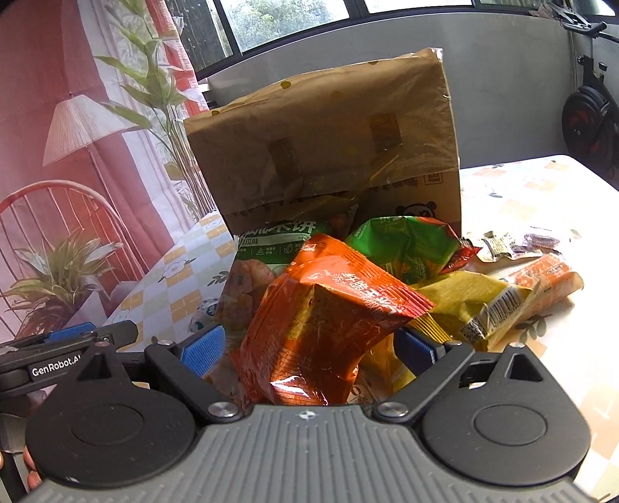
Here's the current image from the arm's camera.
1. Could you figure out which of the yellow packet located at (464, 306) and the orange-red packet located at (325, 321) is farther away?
yellow packet
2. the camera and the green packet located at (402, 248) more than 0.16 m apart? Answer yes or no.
Yes
